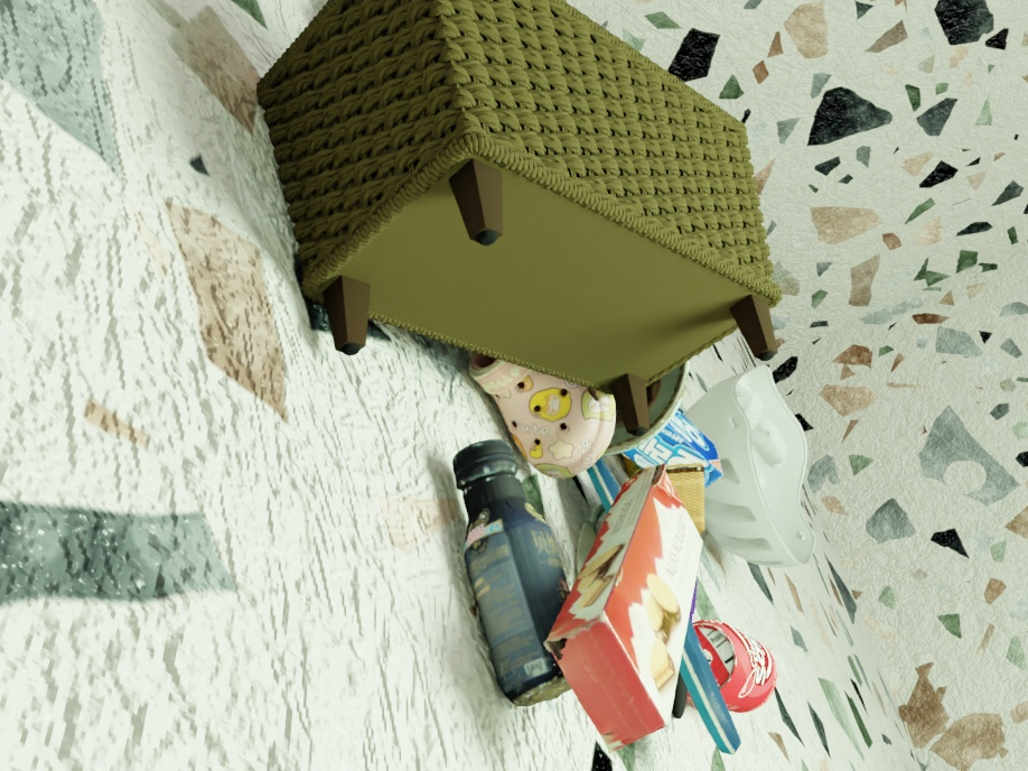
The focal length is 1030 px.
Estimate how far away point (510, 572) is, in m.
0.60
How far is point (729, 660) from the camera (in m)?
0.93
